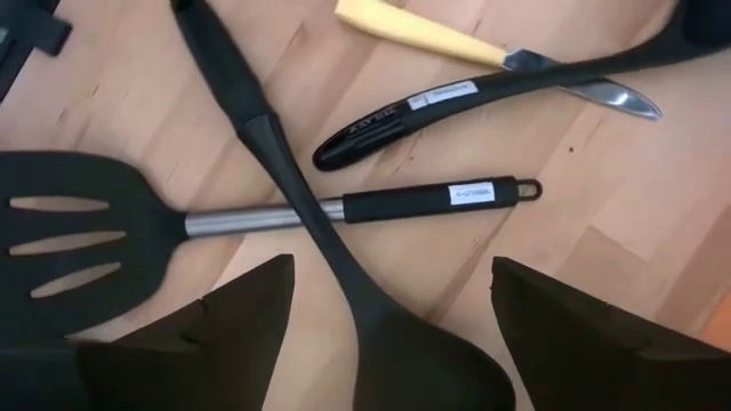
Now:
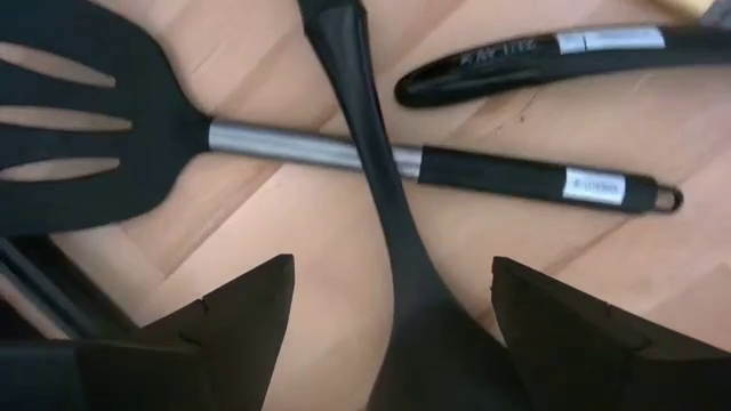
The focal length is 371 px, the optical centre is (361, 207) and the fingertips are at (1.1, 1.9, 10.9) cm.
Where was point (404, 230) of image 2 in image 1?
[345, 262]
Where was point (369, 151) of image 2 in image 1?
[304, 209]
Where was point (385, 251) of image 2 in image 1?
[336, 283]
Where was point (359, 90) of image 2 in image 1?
[285, 169]
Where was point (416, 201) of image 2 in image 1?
[349, 237]
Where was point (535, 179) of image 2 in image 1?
[429, 199]
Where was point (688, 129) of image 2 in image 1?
[526, 135]
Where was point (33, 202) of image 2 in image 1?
[56, 310]
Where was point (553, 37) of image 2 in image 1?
[405, 101]
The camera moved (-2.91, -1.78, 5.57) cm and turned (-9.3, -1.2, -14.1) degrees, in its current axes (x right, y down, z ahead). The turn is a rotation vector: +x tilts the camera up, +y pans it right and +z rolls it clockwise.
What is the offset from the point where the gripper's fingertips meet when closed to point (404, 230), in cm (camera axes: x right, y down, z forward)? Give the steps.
In image 1: (345, 262)
Lens distortion: small
Corrected for the turn = (345, 262) rotated by (9.3, 1.2, 14.1) degrees = (347, 197)
Disparity in x = 347 - 404 = -57 px
Pixels from centre = 347 - 361 = -14 px
Depth = (focal length · move right - pixels from centre · move ahead) / disparity = (371 · (-2.91) - (-14) · 5.57) / (-57) = (-1079.61 - (-77.98)) / (-57) = -1001.63 / (-57) = 17.6 cm
Right of the camera = (x - centre x) · depth / focal length = (404 - 361) · 17.6 / 371 = 2.0 cm
Down from the camera = (y - centre y) · depth / focal length = (230 - 207) · 17.6 / 371 = 1.1 cm
Offset = (right, down, depth) - fingertips = (2.0, 1.1, 17.6) - (1.1, 1.9, 10.9) = (0.9, -0.8, 6.7) cm
Between the fingers? no
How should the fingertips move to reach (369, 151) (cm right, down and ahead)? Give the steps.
In image 1: (304, 209)
Lens distortion: small
Corrected for the turn = (304, 209) rotated by (9.3, 1.2, 14.1) degrees = (320, 136)
Disparity in x = 320 - 369 = -49 px
Pixels from centre = 320 - 361 = -41 px
Depth = (focal length · move right - pixels from centre · move ahead) / disparity = (371 · (-2.91) - (-41) · 5.57) / (-49) = (-1079.61 - (-228.37)) / (-49) = -851.24 / (-49) = 17.4 cm
Right of the camera = (x - centre x) · depth / focal length = (369 - 361) · 17.4 / 371 = 0.4 cm
Down from the camera = (y - centre y) · depth / focal length = (151 - 207) · 17.4 / 371 = -2.6 cm
Offset = (right, down, depth) - fingertips = (0.4, -2.6, 17.4) - (1.1, 1.9, 10.9) = (-0.7, -4.5, 6.5) cm
Between the fingers? no
